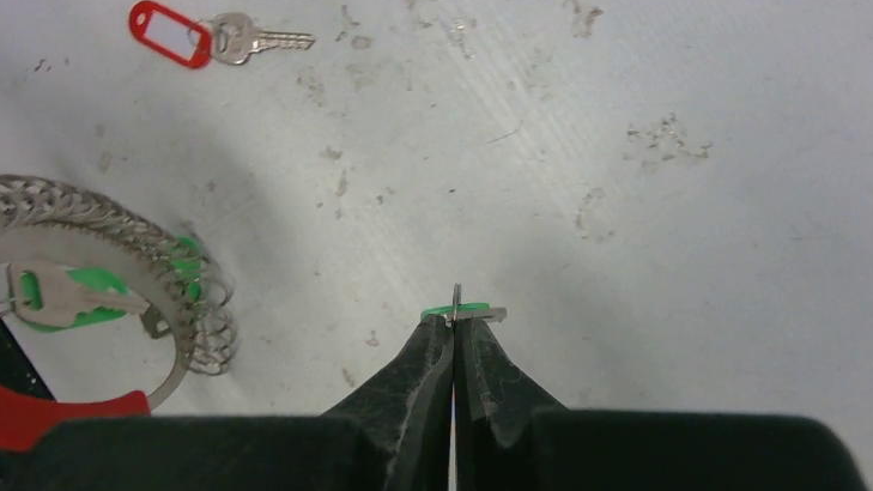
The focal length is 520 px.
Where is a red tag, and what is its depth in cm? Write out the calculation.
Location: (176, 36)
Opposite edges: (161, 52), (181, 14)
Size in pixels = √((181 - 161)² + (52 - 14)²) = 43 px
Physical size ≈ 2.2 cm
Depth = focal length · physical size / size in pixels = 520 · 2.2 / 43 = 26.6 cm
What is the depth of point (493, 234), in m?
0.252
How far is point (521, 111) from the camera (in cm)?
24.5
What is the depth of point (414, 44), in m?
0.249
